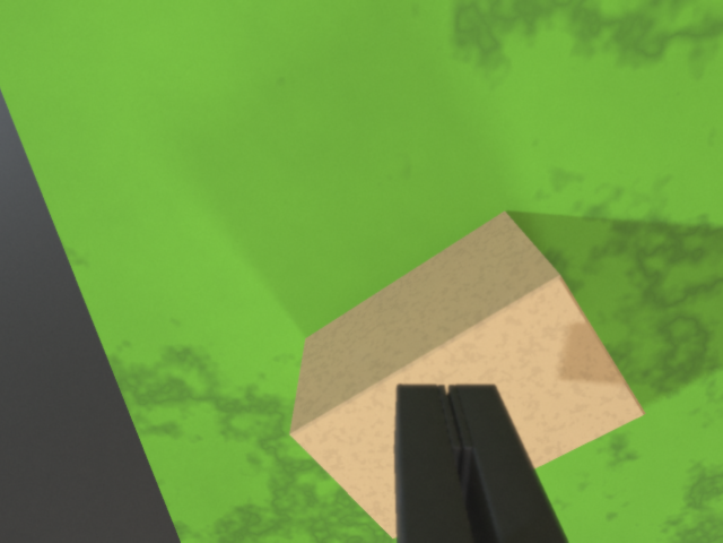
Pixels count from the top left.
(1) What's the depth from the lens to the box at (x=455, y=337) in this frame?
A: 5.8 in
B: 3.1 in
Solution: A
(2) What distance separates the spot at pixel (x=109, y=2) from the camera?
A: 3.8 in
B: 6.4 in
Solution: B
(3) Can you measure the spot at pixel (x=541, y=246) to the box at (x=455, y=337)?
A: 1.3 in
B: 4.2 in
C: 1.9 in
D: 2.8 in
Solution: D
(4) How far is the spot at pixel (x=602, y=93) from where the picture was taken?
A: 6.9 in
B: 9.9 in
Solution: A
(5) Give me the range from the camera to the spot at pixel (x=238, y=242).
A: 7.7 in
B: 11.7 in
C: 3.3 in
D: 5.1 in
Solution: A
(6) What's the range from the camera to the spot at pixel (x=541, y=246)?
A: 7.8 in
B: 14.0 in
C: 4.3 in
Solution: A
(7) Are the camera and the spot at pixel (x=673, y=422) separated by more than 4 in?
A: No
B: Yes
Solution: B
